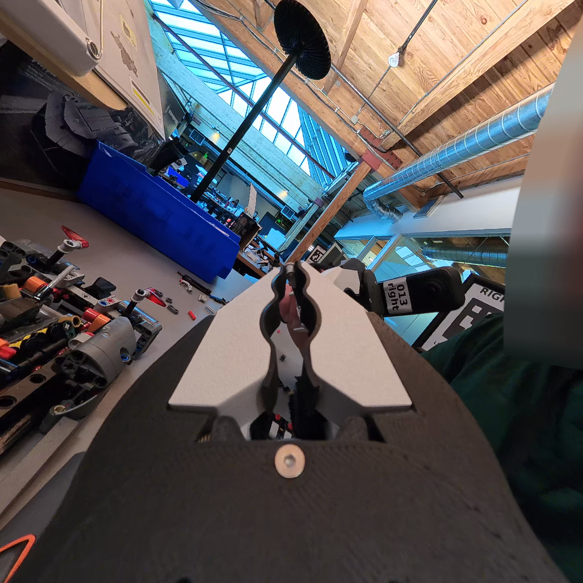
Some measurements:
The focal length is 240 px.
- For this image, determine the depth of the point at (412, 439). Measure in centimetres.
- It's 5.6 cm away.
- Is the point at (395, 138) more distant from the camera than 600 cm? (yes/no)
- No
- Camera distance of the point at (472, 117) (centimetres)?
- Somewhere near 286.8 cm.
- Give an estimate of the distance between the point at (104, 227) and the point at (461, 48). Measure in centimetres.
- Roughly 359.4 cm.
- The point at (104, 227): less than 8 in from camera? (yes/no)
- No
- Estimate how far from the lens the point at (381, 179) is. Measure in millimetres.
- Depth: 4315 mm.
